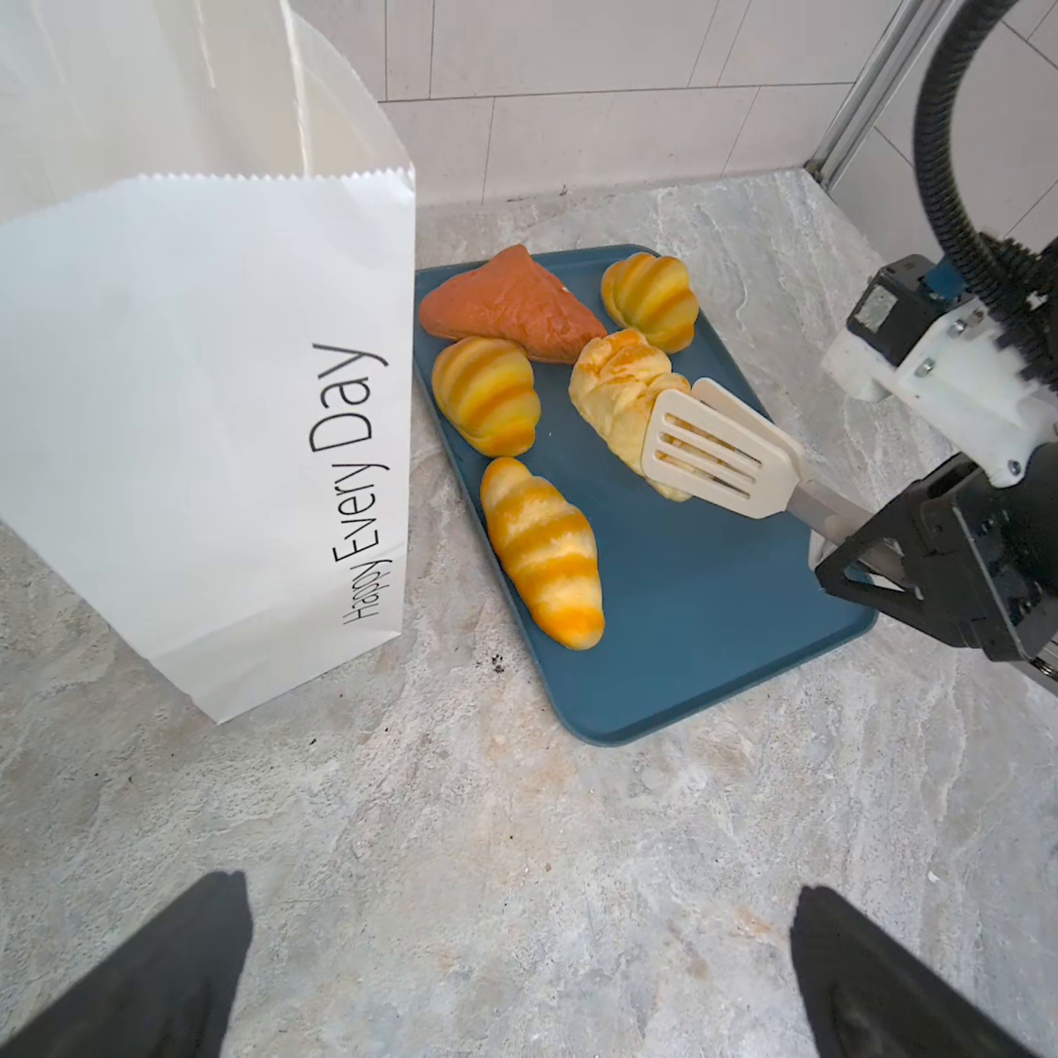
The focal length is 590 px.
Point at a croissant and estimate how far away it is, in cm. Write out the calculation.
Pixel: (537, 531)
Edges: (502, 458), (595, 644)
Span in the image = √((595 − 502)² + (644 − 458)²) = 208 px
True span ≈ 13.2 cm
Distance from the camera = focal length × true span ÷ span in the image = 590 × 13.2 ÷ 208 = 37.4 cm
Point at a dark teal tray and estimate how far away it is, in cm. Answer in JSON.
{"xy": [719, 611], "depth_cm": 42.1}
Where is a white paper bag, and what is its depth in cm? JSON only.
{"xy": [131, 339], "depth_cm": 12.8}
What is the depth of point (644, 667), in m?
0.39
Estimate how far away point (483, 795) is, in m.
0.34
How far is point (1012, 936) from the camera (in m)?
0.37
